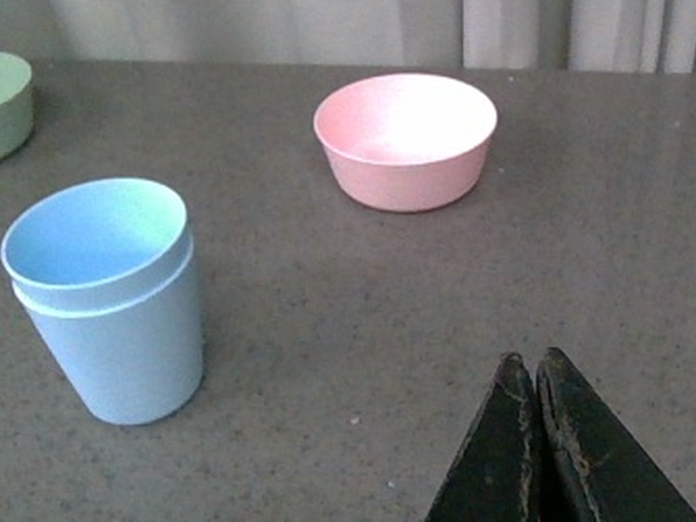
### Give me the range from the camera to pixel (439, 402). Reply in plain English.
From the lens, pixel (439, 402) is about 16.0 in away.

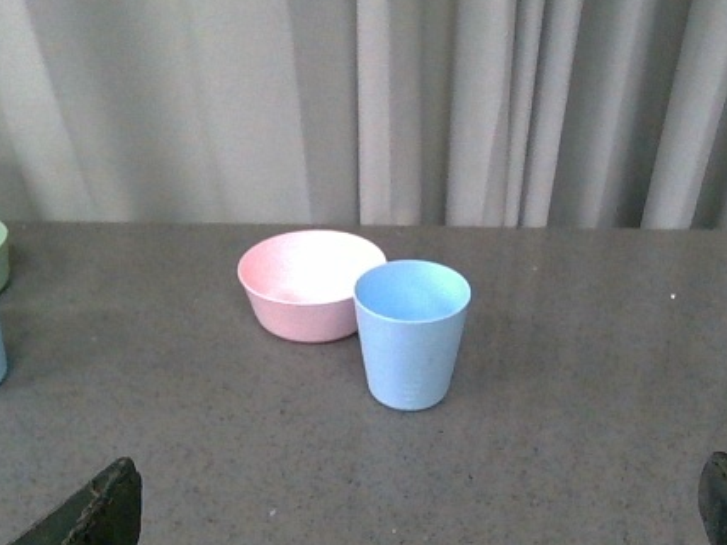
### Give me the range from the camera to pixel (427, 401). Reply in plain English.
From the lens, pixel (427, 401) is about 18.0 in away.

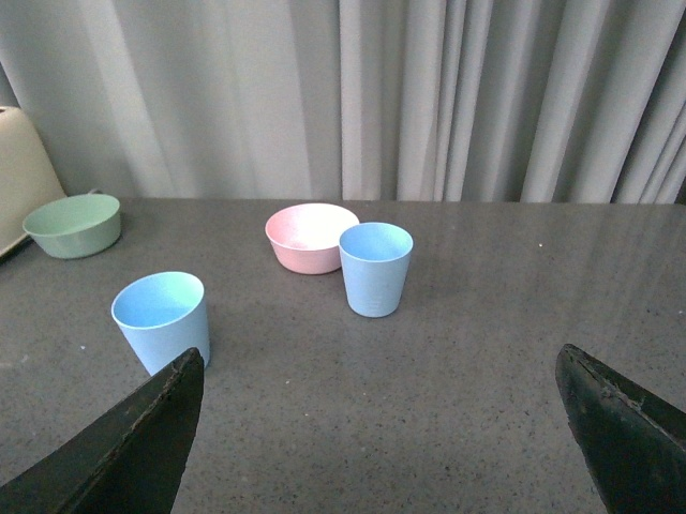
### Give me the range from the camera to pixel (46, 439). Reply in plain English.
From the lens, pixel (46, 439) is about 13.6 in away.

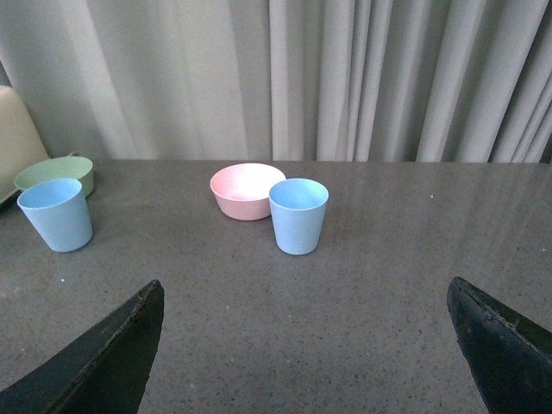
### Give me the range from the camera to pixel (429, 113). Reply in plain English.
From the lens, pixel (429, 113) is about 26.2 in away.

